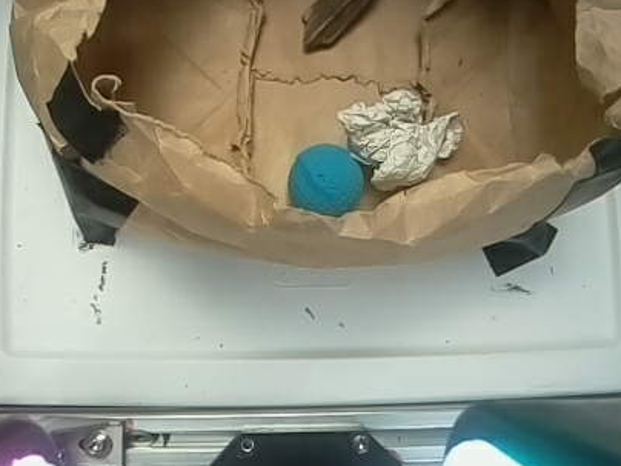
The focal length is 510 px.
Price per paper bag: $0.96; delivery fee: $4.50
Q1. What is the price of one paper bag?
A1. One paper bag costs $0.96.

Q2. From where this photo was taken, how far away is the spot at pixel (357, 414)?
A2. 28.7 centimetres.

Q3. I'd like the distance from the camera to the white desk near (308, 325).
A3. 29.1 centimetres.

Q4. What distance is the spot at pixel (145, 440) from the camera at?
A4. 27.1 centimetres.

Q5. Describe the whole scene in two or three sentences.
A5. An open brown paper bag is held to a white surface with pieces of black tape. Inside it are a blue ball, a crumpled piece of whitish paper and part of a dark brown object. A metal bar with screws runs along the bottom edge of the view, with shiny rounded shapes near the corners.

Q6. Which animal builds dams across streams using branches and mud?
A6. The beaver builds dams using branches and mud.

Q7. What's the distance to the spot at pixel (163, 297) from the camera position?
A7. 28.3 centimetres.

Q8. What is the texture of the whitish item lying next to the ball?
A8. Crumpled and wrinkled

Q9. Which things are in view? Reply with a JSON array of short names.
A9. ["brown paper bag", "blue ball", "crumpled whitish paper", "dark brown object", "black tape", "white surface", "metal bar with screws"]

